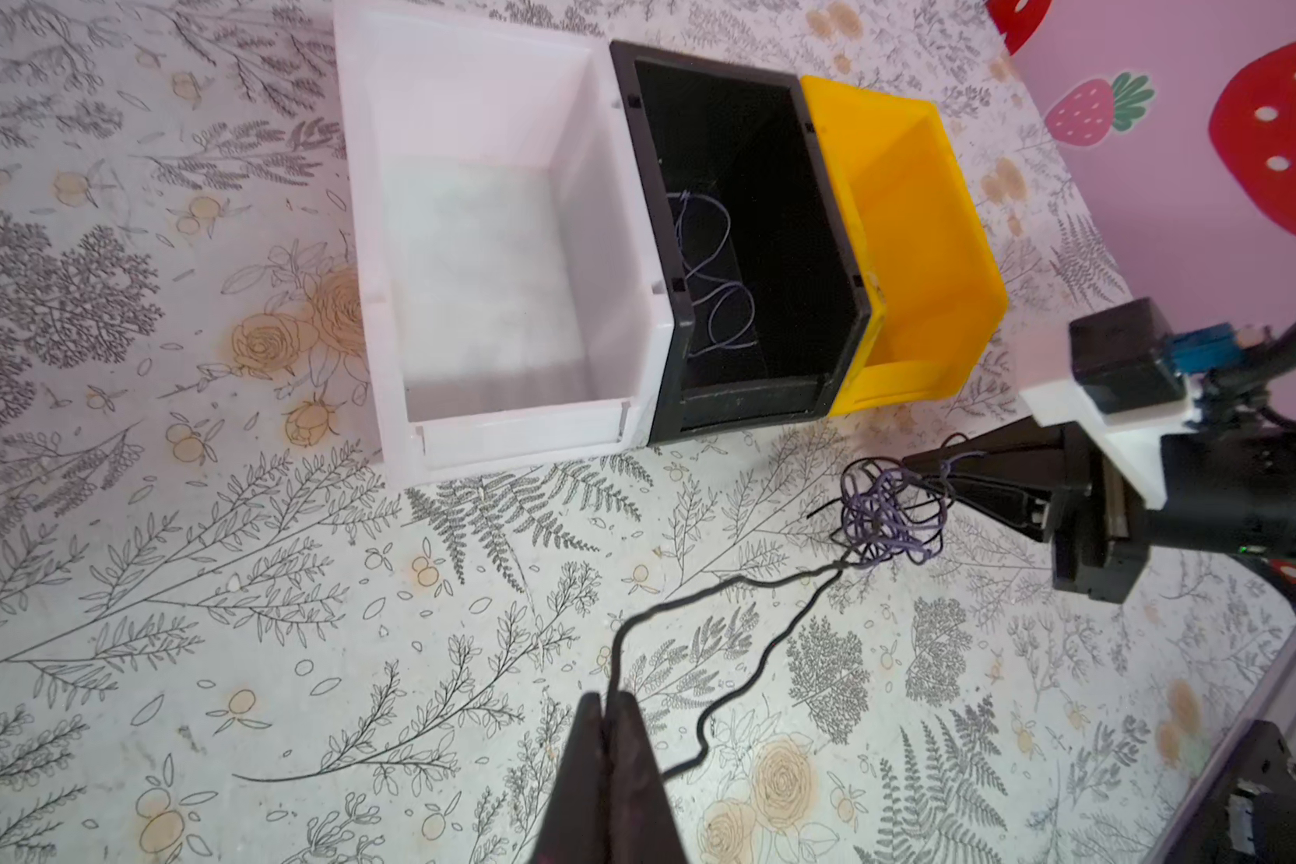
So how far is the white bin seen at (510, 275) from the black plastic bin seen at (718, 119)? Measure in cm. roughly 15.0 centimetres
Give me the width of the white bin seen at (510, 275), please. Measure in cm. Around 11.9 centimetres across.
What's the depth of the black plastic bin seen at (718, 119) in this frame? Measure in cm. 30.6 centimetres.
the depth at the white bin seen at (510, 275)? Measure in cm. It's about 28.5 centimetres away.
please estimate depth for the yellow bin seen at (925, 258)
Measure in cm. The yellow bin seen at (925, 258) sits about 35.1 centimetres away.
